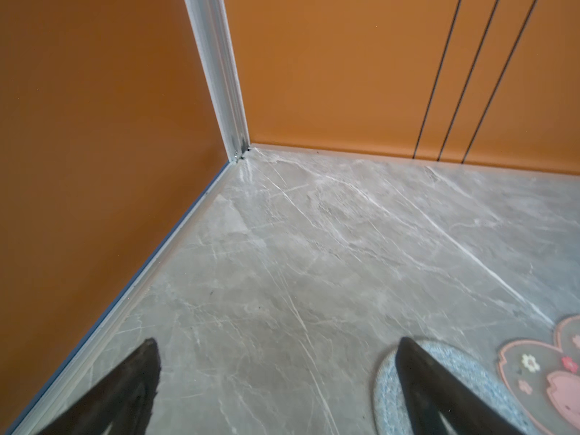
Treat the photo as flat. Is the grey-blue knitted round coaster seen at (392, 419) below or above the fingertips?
Below.
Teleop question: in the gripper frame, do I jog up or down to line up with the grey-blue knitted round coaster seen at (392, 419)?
Down.
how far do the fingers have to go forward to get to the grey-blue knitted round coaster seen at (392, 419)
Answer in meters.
~0.036 meters.
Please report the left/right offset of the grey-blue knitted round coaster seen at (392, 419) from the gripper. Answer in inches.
Right 3.4 inches.
